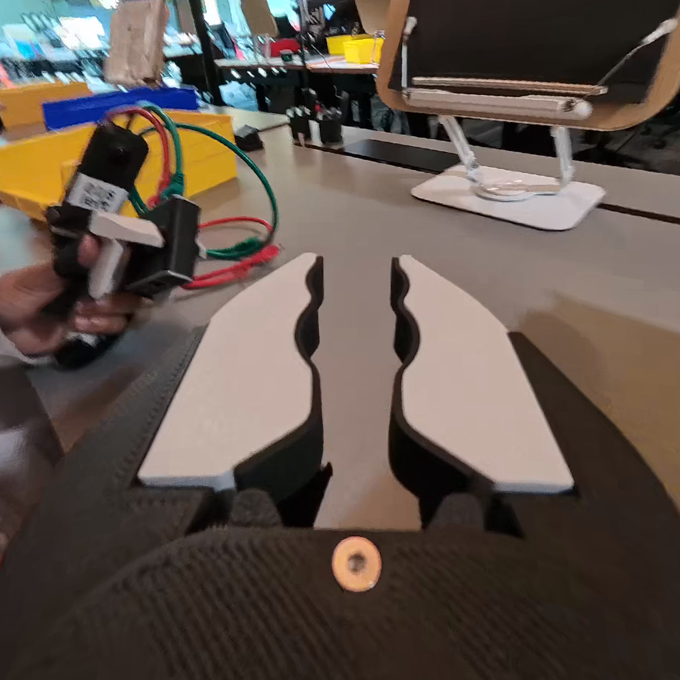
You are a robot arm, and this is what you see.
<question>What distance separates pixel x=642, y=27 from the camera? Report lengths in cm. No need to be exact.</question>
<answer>Approx. 31 cm.</answer>
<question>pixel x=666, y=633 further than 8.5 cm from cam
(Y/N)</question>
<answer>N.</answer>
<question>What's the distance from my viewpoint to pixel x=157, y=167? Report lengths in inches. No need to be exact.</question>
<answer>Approx. 24 in.</answer>
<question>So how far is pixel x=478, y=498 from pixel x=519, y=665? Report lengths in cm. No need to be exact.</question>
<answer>Approx. 2 cm.</answer>
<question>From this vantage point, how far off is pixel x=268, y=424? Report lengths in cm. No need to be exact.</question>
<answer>Approx. 8 cm.</answer>
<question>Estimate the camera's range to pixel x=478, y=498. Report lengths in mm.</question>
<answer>Approx. 67 mm.</answer>
